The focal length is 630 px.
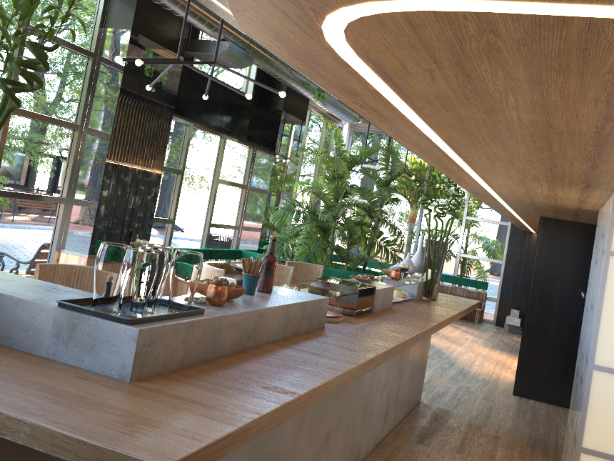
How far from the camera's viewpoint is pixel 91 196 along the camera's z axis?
7.06 m

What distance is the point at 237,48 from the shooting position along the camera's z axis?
306 inches

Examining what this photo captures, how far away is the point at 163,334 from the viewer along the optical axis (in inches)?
77.2

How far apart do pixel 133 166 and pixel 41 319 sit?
18.6ft

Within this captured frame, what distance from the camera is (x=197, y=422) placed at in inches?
63.7

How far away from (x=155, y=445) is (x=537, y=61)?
47.1 inches

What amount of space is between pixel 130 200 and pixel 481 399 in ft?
14.8

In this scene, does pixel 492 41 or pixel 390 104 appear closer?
pixel 492 41

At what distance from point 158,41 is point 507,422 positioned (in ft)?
18.4

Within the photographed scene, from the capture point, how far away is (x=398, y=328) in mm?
3629

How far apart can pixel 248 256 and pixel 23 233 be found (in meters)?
4.37

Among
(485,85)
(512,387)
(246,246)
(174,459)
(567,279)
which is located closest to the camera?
(174,459)

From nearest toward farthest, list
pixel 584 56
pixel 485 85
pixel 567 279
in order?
pixel 584 56, pixel 485 85, pixel 567 279

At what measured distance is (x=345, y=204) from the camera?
1028 centimetres

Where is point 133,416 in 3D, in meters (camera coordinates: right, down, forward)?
(-0.41, 0.44, 1.59)

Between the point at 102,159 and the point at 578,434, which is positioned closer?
the point at 578,434

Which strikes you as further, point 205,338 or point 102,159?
point 102,159

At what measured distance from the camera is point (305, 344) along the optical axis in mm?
2772

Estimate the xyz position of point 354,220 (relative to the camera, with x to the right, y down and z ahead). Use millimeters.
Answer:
(877, -188, 11661)

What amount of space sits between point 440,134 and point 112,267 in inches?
56.0

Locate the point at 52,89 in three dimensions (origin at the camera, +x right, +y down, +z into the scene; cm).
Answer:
(-265, -147, 671)

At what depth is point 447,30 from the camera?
4.22 feet

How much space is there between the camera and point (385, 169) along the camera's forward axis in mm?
10532
